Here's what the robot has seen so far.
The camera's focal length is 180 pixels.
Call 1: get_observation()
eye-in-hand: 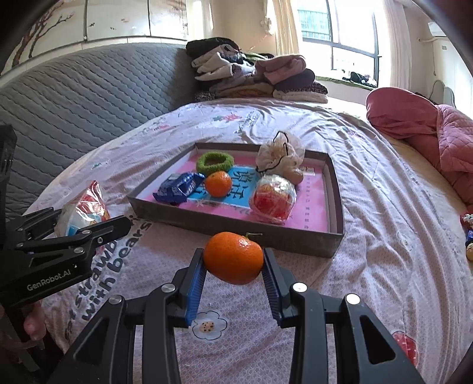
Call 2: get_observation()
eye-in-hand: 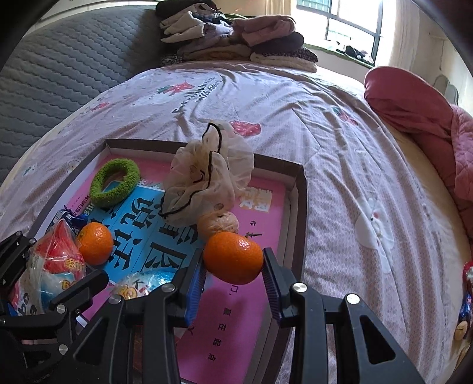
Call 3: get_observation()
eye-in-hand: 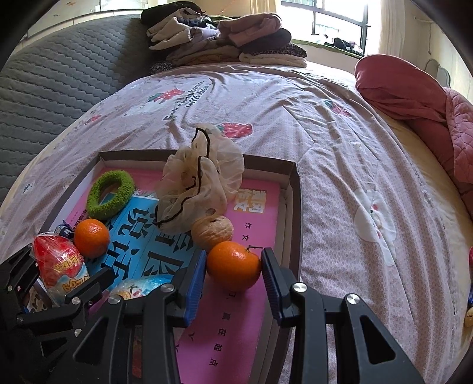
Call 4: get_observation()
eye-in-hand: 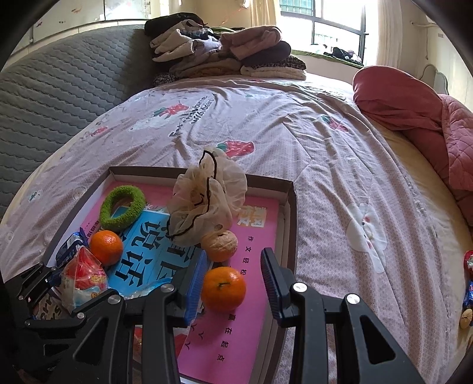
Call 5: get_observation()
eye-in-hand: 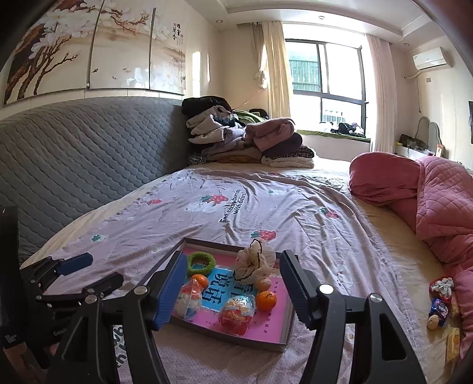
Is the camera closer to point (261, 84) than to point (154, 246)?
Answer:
No
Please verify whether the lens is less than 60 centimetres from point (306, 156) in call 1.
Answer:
Yes
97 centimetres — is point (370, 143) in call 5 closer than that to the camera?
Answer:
No
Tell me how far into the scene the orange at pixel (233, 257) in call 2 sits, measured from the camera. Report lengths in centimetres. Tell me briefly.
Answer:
That's 9.9 centimetres.
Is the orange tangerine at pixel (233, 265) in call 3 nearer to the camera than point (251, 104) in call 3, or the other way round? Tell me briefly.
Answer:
The orange tangerine at pixel (233, 265) in call 3 sits closer.
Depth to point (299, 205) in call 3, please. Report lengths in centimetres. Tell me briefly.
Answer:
The camera is 14.9 centimetres from point (299, 205) in call 3.
